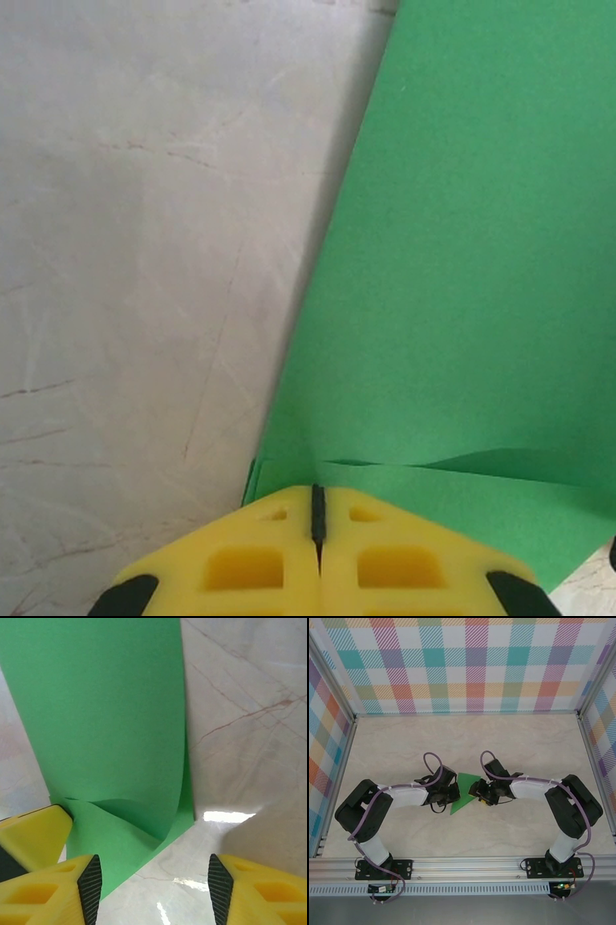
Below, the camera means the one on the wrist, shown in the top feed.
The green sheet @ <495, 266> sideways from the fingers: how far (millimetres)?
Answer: The TCP must translate sideways to align with the green sheet @ <495, 266>, by 36 millimetres right.
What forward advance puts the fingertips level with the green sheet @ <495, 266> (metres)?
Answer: In the gripper's forward direction, the gap from the tips to the green sheet @ <495, 266> measures 0.033 metres.
